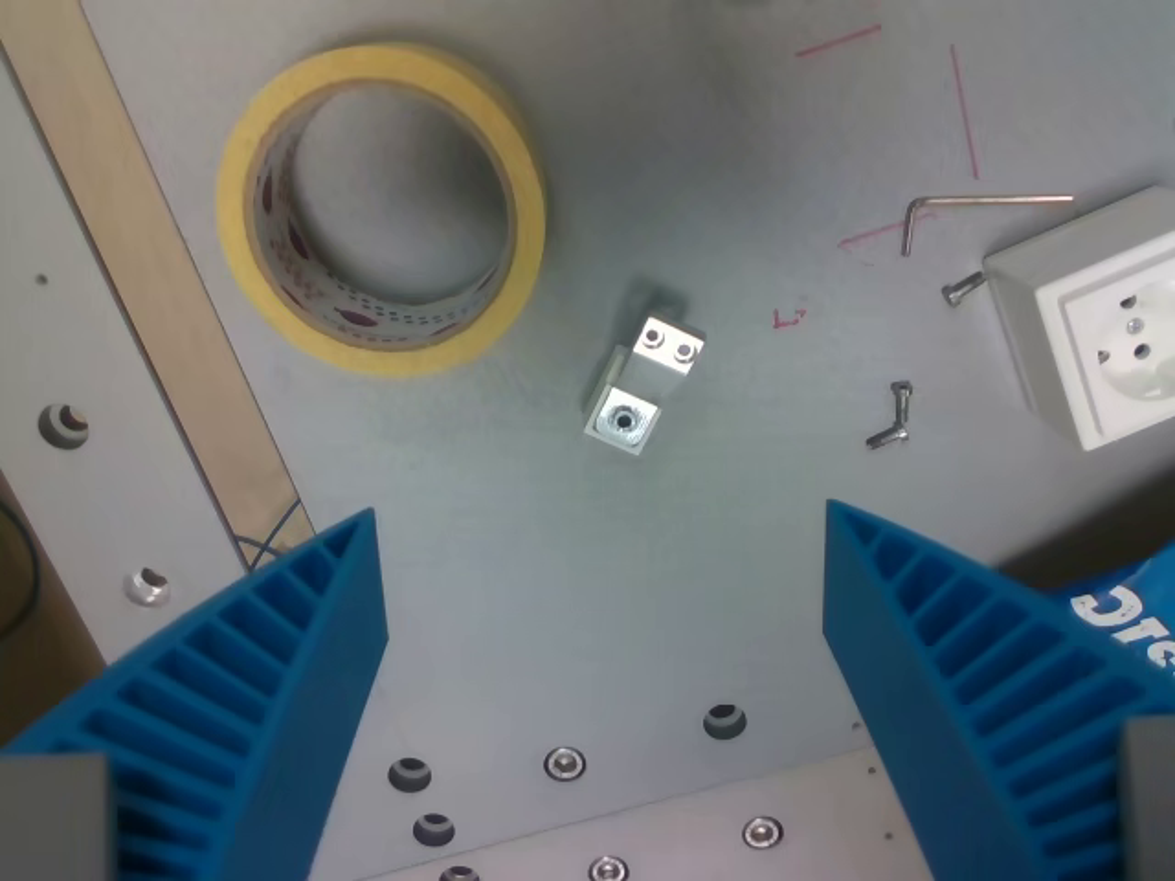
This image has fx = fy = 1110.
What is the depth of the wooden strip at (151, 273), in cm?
40.5
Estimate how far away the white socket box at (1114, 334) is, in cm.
38.3
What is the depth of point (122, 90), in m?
0.372
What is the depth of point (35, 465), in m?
0.425
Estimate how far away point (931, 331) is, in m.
0.410
